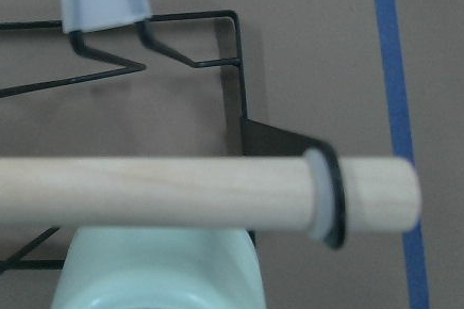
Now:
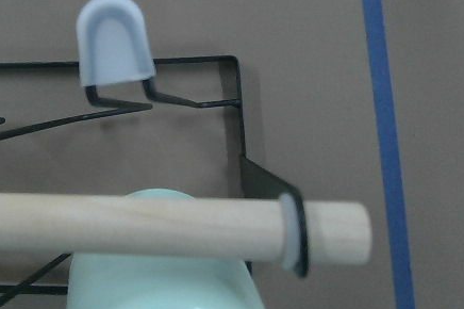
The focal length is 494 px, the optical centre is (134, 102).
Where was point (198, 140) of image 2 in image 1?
[195, 103]
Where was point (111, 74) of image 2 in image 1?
[98, 15]
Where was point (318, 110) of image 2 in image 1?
[323, 68]
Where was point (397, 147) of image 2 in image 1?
[407, 106]
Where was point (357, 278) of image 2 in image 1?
[364, 245]
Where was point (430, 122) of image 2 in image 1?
[442, 78]
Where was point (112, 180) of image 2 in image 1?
[104, 148]
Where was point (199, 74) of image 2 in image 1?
[195, 32]
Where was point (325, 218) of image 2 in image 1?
[362, 178]
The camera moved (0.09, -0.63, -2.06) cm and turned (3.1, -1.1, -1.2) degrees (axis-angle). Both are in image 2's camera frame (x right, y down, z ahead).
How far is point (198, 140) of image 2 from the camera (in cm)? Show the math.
Match in image 1: (195, 103)
Lens distortion: small
Without the rotation = (195, 103) rotated by (-3.1, 1.1, 1.2) degrees = (204, 131)
Parallax in y = 131 − 140 = -9 px, too small to triangulate
Estimated depth ≈ 28.8 cm
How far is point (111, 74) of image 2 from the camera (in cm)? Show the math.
Match in image 1: (98, 15)
Lens distortion: small
Without the rotation = (98, 15) rotated by (-3.1, 1.1, 1.2) degrees = (109, 42)
Parallax in y = 42 − 74 = -32 px
Pixels from centre = 42 − 102 = -60 px
Depth = (focal length × move down − pixels from centre × move ahead) ÷ parallax = (494 × (-0.63) − (-60) × (-2.06)) ÷ (-32) = (-311.22 − 123.6) ÷ (-32) = -434.82 ÷ (-32) = 13.6 cm
